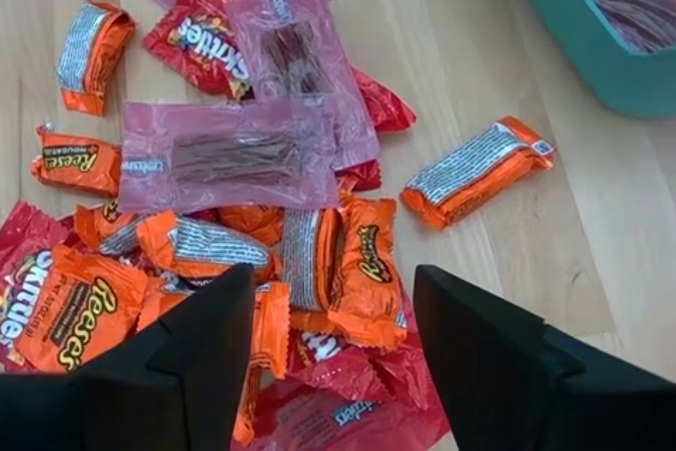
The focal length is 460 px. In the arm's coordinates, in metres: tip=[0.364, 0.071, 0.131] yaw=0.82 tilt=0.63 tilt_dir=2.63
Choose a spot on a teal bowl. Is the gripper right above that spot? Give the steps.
Teal bowl: pixel (654, 85)
Where the gripper would land: (355, 296)
Error right in the picture ≈ 0.136 m
Error up in the picture ≈ 0.092 m
Picture right, in the arm's axes = (cos(yaw), sin(yaw)) = (cos(0.82), sin(0.82)) = (0.682, 0.731)
Picture up, in the arm's axes = (-sin(yaw), cos(yaw)) = (-0.731, 0.682)
Move = error right × picture right + error up × picture up = 0.136 × (0.682, 0.731) + 0.092 × (-0.731, 0.682) = (0.026, 0.162) m
Target = tip + move = (0.364, 0.071) + (0.026, 0.162) = (0.390, 0.233) m
Length of the move = √(0.026² + 0.162²) = 0.164 m
Lined up (within 0.02 m)? 0.164 ≥ 0.02, so no
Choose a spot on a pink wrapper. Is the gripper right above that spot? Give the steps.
Pink wrapper: pixel (211, 154)
Where the gripper would land: (355, 296)
Error right in the picture ≈ -0.071 m
Error up in the picture ≈ 0.072 m
Picture right, in the arm's axes = (cos(yaw), sin(yaw)) = (cos(0.82), sin(0.82)) = (0.682, 0.731)
Picture up, in the arm's axes = (-sin(yaw), cos(yaw)) = (-0.731, 0.682)
Move = error right × picture right + error up × picture up = -0.071 × (0.682, 0.731) + 0.072 × (-0.731, 0.682) = (-0.101, -0.003) m
Target = tip + move = (0.364, 0.071) + (-0.101, -0.003) = (0.263, 0.068) m
Length of the move = √((-0.101)² + (-0.003)²) = 0.101 m
Lined up (within 0.02 m)? 0.101 ≥ 0.02, so no
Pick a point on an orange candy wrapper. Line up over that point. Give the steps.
Orange candy wrapper: pixel (507, 153)
Where the gripper would land: (355, 296)
Error right in the picture ≈ 0.076 m
Error up in the picture ≈ 0.071 m
Picture right, in the arm's axes = (cos(yaw), sin(yaw)) = (cos(0.82), sin(0.82)) = (0.682, 0.731)
Picture up, in the arm's axes = (-sin(yaw), cos(yaw)) = (-0.731, 0.682)
Move = error right × picture right + error up × picture up = 0.076 × (0.682, 0.731) + 0.071 × (-0.731, 0.682) = (0.000, 0.104) m
Target = tip + move = (0.364, 0.071) + (0.000, 0.104) = (0.364, 0.175) m
Length of the move = √(0.000² + 0.104²) = 0.104 m
Lined up before moving (within 0.02 m)? 0.104 ≥ 0.02, so no
